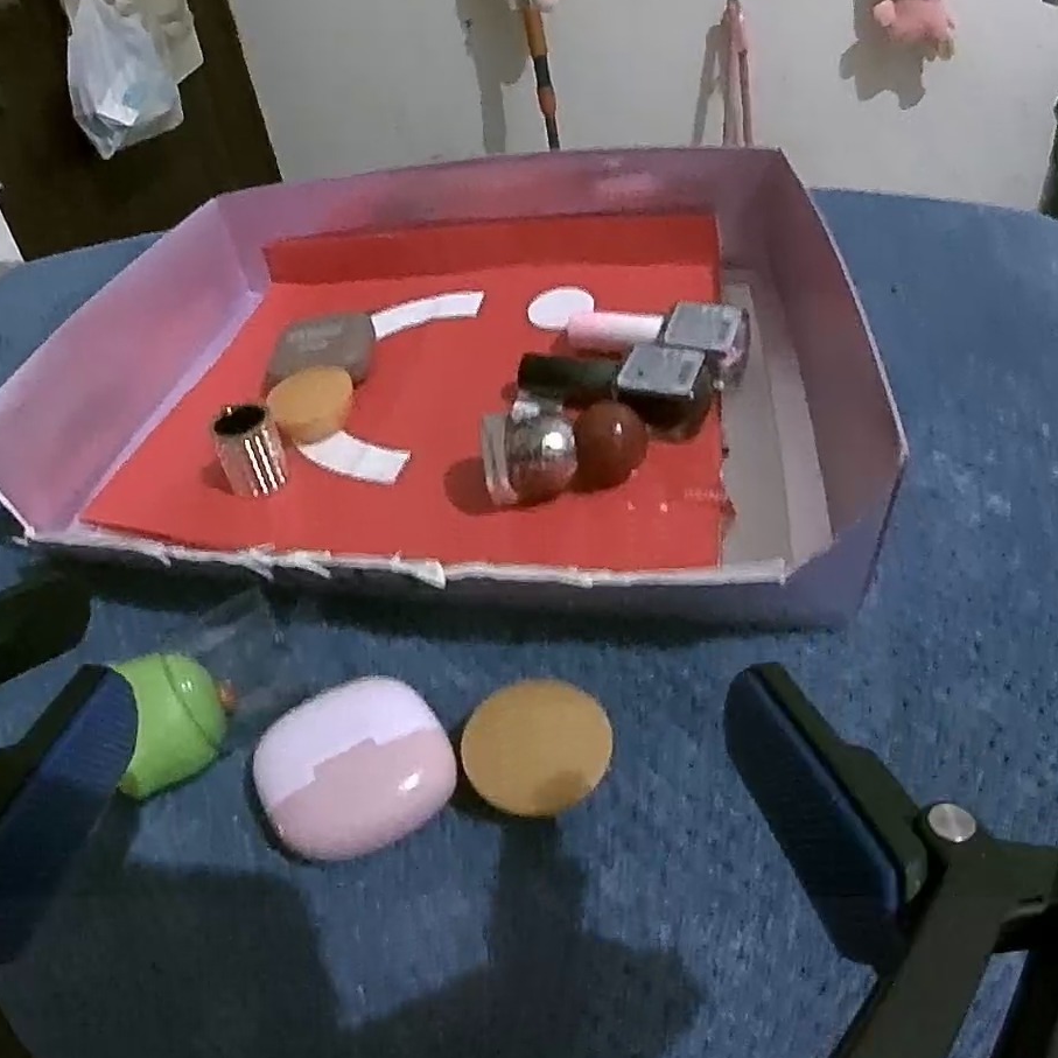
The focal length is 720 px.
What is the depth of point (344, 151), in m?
1.559
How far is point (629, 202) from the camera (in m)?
0.329
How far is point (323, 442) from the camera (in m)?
0.299
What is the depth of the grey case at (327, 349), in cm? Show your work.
Actual size ≈ 5.0 cm
Opposite edges: (272, 353), (376, 346)
Size in pixels = √((376 - 272)² + (353 - 346)²) = 104 px
Distance = focal length × actual size / size in pixels = 720 × 5.0 / 104 = 34.6 cm
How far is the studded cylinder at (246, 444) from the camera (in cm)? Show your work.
Actual size ≈ 3.8 cm
Opposite edges: (231, 405), (267, 495)
Size in pixels = √((267 - 231)² + (495 - 405)²) = 97 px
Distance = focal length × actual size / size in pixels = 720 × 3.8 / 97 = 28.2 cm
